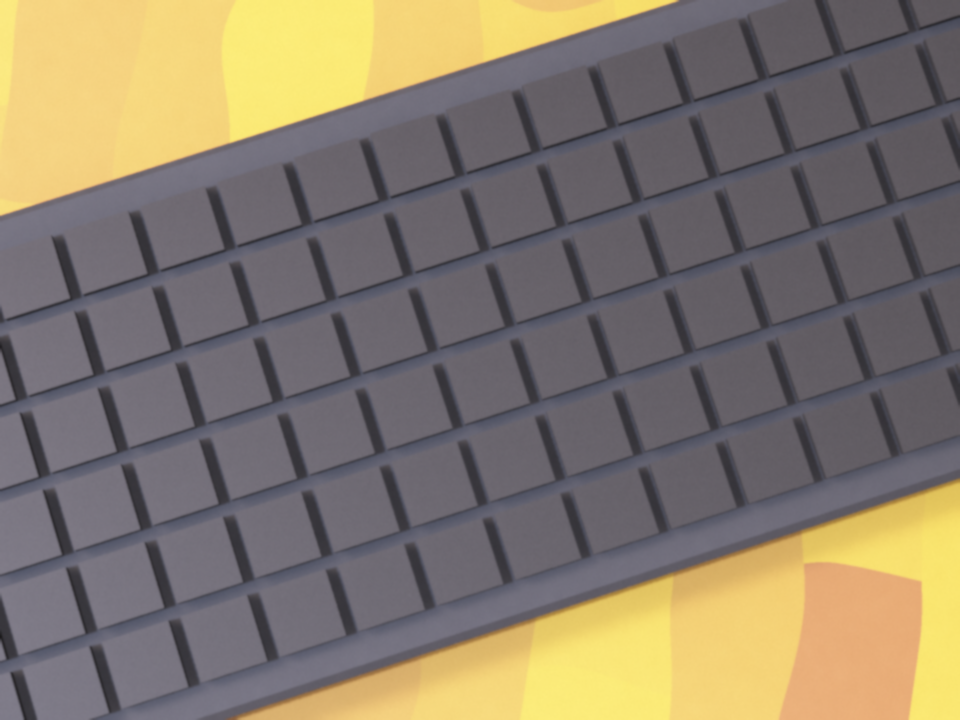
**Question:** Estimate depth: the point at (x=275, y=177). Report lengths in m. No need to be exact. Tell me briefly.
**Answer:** Roughly 0.52 m.

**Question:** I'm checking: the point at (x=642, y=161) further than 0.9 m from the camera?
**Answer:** no

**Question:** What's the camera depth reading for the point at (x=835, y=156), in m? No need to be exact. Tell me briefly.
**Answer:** Looks like 0.52 m.

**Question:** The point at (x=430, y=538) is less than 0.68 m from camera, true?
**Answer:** yes

